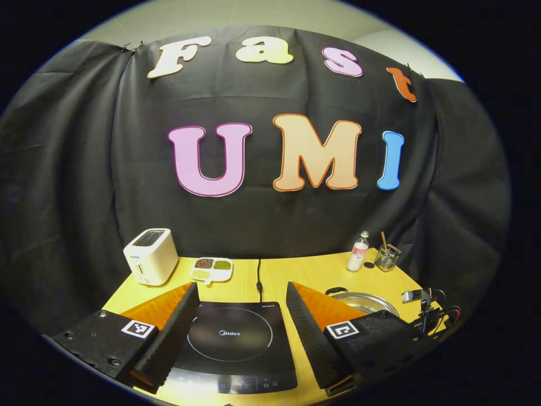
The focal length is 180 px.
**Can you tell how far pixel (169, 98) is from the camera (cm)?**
Around 45.8 cm

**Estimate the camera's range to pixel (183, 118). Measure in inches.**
Around 19.2 in

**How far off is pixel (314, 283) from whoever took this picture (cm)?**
Around 55.3 cm

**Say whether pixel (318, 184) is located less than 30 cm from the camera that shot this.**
No

